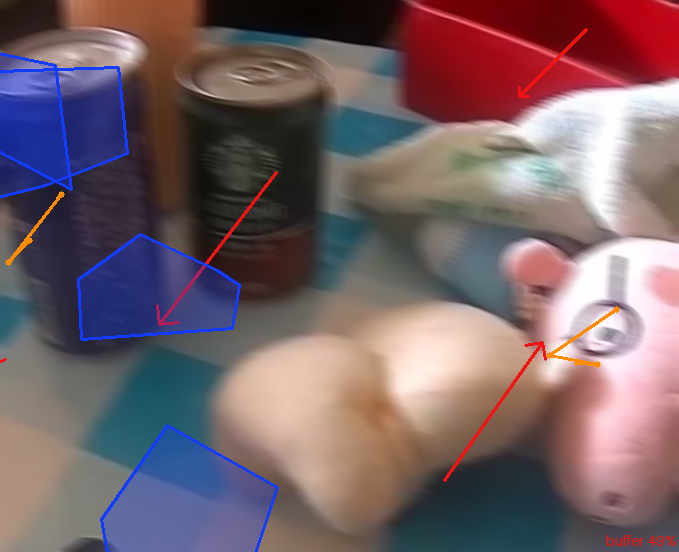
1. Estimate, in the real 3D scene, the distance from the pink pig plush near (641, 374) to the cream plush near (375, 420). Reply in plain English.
The distance separating the pink pig plush near (641, 374) and the cream plush near (375, 420) is roughly 78 mm.
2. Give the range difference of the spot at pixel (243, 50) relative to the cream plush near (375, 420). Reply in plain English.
From the viewpoint, the spot at pixel (243, 50) is farther than the cream plush near (375, 420) by approximately 84 mm.
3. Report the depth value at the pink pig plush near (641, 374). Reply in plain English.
From the look of it, the pink pig plush near (641, 374) is 206 mm from the camera.
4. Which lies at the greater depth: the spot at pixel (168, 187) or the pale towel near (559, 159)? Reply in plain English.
Between the spot at pixel (168, 187) and the pale towel near (559, 159), the more distant from the lens is the spot at pixel (168, 187).
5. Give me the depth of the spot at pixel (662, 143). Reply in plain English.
The spot at pixel (662, 143) appears at a camera distance of 242 mm.
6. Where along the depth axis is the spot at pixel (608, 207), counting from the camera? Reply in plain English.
From the lens, the spot at pixel (608, 207) is about 247 mm away.
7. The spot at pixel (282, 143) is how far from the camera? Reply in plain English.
The estimated depth of the spot at pixel (282, 143) from the camera is 259 mm.
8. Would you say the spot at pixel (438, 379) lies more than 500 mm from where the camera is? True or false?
false
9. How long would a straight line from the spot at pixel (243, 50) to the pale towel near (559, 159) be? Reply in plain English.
In the real scene, the spot at pixel (243, 50) and the pale towel near (559, 159) are separated by 123 mm, point to point.
